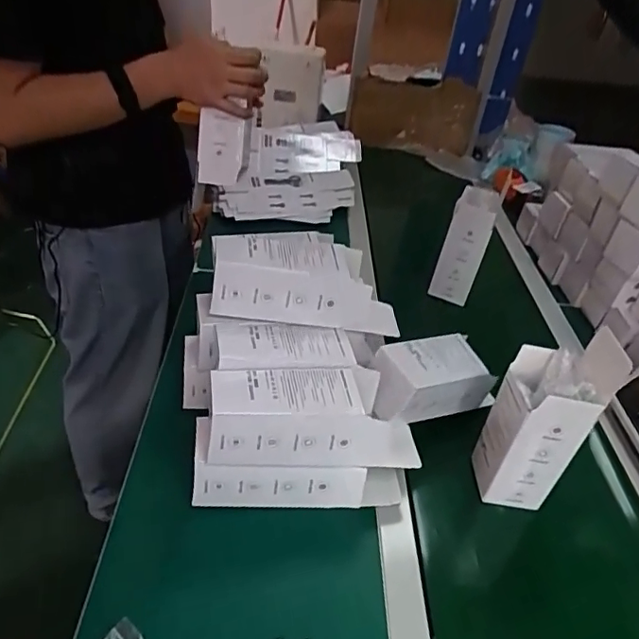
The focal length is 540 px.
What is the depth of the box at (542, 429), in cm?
62.6
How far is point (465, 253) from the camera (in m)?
0.922
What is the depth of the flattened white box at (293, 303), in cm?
67.0
